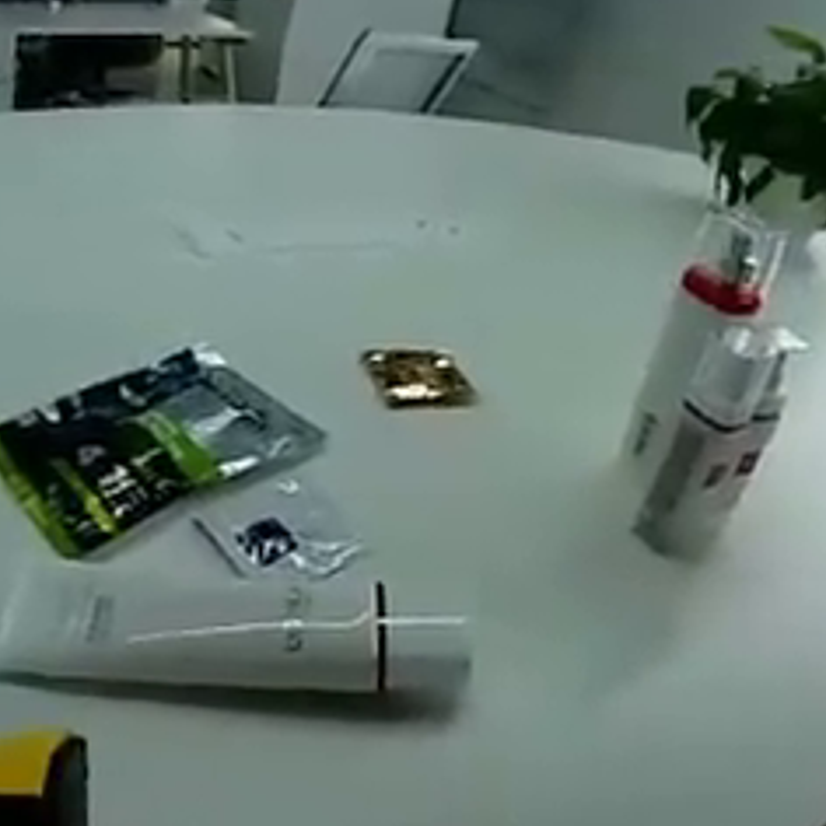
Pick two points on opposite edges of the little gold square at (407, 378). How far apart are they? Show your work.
Physical size ≈ 6.3 cm
Edges: (369, 378), (463, 378)
Size in the image = 463 − 369 = 94 px
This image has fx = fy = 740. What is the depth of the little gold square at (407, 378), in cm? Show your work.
Depth = focal length × physical size / size in the image = 740 × 6.3 / 94 = 49.6 cm
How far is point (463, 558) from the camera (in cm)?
35.1
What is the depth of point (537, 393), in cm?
50.2
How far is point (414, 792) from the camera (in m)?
0.238
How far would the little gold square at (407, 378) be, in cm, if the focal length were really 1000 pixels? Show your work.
Depth = focal length × physical size / size in the image = 1000 × 6.3 / 94 = 67.0 cm
